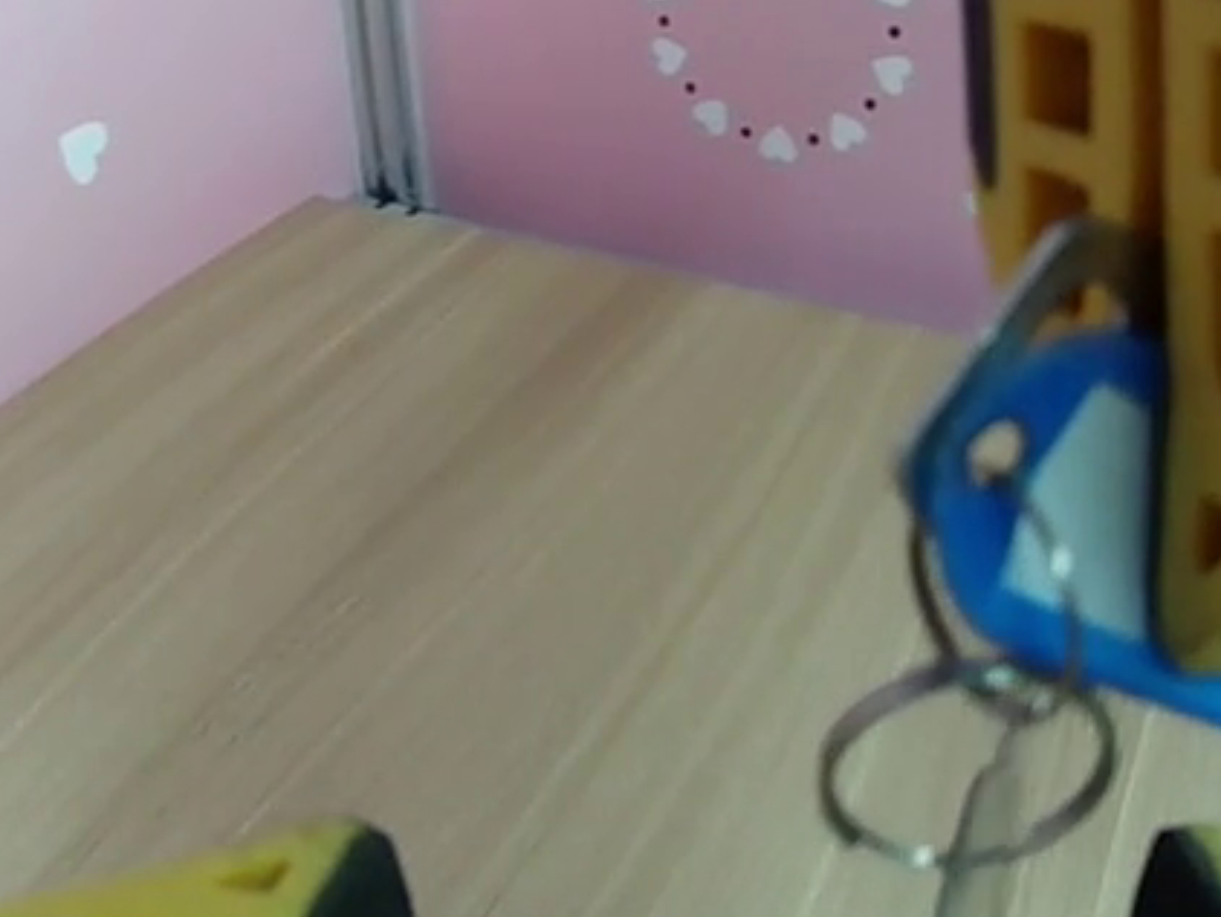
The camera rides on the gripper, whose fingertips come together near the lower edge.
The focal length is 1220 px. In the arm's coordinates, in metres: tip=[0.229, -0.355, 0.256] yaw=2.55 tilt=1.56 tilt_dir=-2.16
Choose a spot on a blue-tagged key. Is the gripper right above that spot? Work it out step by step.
Blue-tagged key: pixel (1045, 504)
Where the gripper would land: below the picture
Error right in the picture ≈ 0.016 m
Error up in the picture ≈ 0.002 m
Picture right, in the arm's axes = (cos(yaw), sin(yaw)) = (cos(2.55), sin(2.55)) = (-0.830, 0.558)
Picture up, in the arm's axes = (-sin(yaw), cos(yaw)) = (-0.558, -0.830)
Move = error right × picture right + error up × picture up = 0.016 × (-0.830, 0.558) + 0.002 × (-0.558, -0.830) = (-0.014, 0.007) m
Target = tip + move = (0.229, -0.355) + (-0.014, 0.007) = (0.215, -0.348) m
Length of the move = √((-0.014)² + 0.007²) = 0.016 m
Lined up (within 0.02 m)? 0.016 < 0.02, so yes
